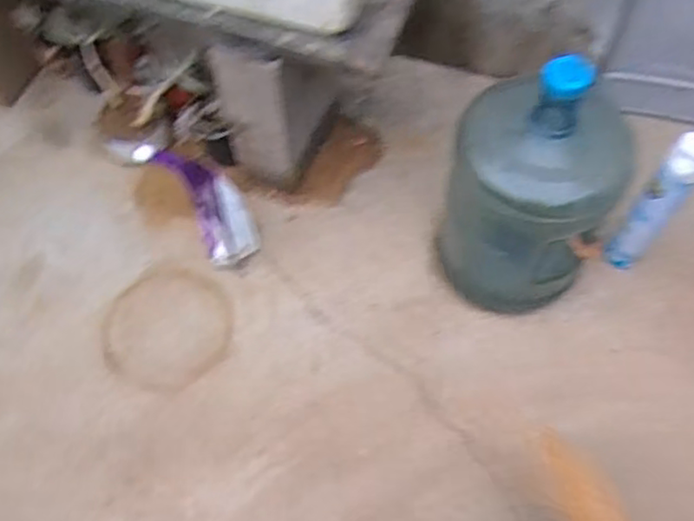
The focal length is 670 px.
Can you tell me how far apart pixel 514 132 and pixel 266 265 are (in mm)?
580

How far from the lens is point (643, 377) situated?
3.962ft

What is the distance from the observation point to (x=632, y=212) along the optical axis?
3.811 ft

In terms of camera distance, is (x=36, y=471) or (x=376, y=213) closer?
(x=36, y=471)

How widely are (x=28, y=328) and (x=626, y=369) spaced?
1115 mm

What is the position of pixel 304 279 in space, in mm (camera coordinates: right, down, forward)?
(-84, 37, 1321)

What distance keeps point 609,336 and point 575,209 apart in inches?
12.31

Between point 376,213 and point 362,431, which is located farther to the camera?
point 376,213

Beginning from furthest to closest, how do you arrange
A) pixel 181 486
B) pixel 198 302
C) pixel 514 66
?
pixel 514 66
pixel 198 302
pixel 181 486

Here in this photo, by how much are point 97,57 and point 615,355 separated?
46.58 inches

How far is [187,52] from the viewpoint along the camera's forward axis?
1.345m

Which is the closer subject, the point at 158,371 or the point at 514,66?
the point at 158,371

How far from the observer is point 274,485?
3.717 feet

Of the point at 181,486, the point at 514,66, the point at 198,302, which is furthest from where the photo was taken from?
the point at 514,66

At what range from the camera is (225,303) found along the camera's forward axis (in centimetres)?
129.7

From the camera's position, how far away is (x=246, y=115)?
1.220 metres

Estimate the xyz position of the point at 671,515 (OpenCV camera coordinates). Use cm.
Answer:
(53.1, 41.8, 110.1)

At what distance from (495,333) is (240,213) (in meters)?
0.532

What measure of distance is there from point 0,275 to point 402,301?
2.581 feet

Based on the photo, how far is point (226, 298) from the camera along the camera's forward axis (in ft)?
4.272

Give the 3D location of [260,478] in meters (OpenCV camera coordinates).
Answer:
(-0.146, 0.370, 1.139)

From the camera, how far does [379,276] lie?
1306mm

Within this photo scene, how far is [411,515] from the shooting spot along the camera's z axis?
1.094 meters
